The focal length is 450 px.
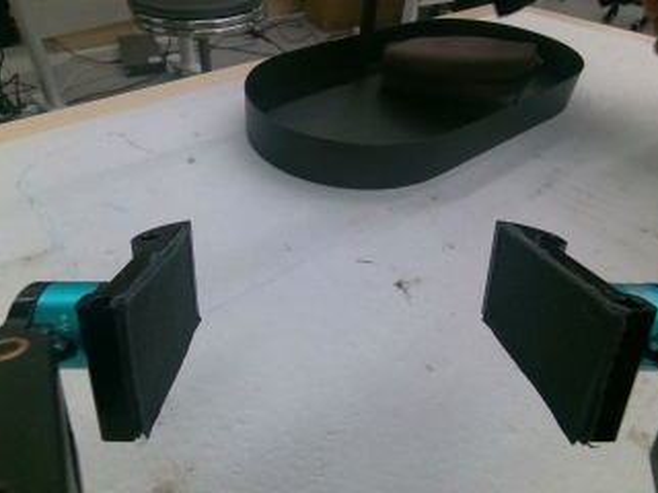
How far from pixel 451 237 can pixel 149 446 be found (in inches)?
6.70

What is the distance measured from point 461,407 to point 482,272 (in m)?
0.075

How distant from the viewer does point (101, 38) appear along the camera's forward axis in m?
2.033

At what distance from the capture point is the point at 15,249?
0.207 m

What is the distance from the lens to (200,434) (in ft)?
0.490

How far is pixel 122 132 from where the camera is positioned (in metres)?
0.297

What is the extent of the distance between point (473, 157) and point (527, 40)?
0.632 ft

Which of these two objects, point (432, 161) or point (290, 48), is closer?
point (432, 161)

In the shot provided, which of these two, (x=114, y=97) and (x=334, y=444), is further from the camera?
(x=114, y=97)

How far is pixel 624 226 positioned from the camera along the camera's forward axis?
25.4cm

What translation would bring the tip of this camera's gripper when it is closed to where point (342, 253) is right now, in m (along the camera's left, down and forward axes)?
(-0.004, -0.004, 0.108)

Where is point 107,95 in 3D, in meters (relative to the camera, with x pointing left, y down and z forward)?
(0.872, -0.596, 1.702)

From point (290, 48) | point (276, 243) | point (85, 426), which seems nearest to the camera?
point (85, 426)

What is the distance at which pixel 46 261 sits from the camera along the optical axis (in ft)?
0.665

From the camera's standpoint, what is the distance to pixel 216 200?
247 millimetres

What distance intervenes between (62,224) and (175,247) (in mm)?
168

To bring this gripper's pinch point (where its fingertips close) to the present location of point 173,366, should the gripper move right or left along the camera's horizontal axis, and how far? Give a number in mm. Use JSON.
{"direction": "left", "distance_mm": 36}

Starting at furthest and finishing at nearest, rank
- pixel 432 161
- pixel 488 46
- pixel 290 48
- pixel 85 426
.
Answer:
pixel 290 48
pixel 488 46
pixel 432 161
pixel 85 426

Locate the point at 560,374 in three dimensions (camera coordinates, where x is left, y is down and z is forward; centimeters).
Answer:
(-4.3, 2.4, 8.5)

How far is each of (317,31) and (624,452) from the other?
262.3 cm

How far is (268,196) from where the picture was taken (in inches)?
9.97

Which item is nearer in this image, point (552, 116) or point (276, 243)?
point (276, 243)

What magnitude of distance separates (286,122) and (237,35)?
225.8cm

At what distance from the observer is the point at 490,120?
0.941 ft

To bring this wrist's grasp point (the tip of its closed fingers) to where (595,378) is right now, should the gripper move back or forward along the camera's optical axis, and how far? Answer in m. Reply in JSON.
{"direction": "back", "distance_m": 0.038}

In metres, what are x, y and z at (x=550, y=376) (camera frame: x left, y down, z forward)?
(-0.042, 0.025, 0.088)

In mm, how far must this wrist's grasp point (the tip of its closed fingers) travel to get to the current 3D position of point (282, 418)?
71
